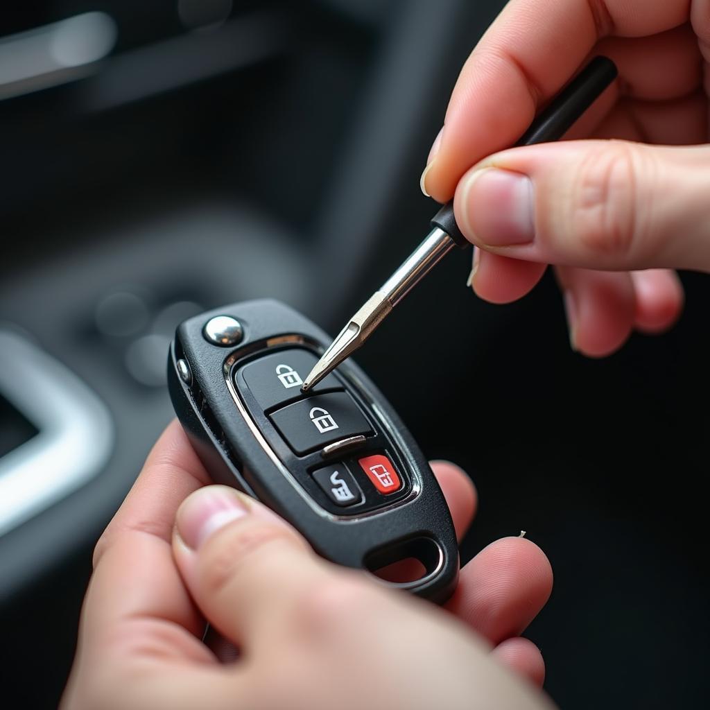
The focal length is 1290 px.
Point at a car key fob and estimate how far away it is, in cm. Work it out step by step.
Location: (310, 443)
Endpoints: (184, 322), (455, 582)
Apparent size = sqrt((455 - 184)^2 + (582 - 322)^2) = 376 px
Actual size ≈ 7.3 cm
Distance = focal length * actual size / apparent size = 1290 * 7.3 / 376 = 25.0 cm
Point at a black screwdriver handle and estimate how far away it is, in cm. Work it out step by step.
Location: (549, 125)
Endpoints: (444, 230), (611, 61)
Apparent size = sqrt((611 - 444)^2 + (230 - 61)^2) = 238 px
Actual size ≈ 5.4 cm
Distance = focal length * actual size / apparent size = 1290 * 5.4 / 238 = 29.3 cm
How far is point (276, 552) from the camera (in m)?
0.21
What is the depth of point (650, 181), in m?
0.24
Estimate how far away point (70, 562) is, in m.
0.31
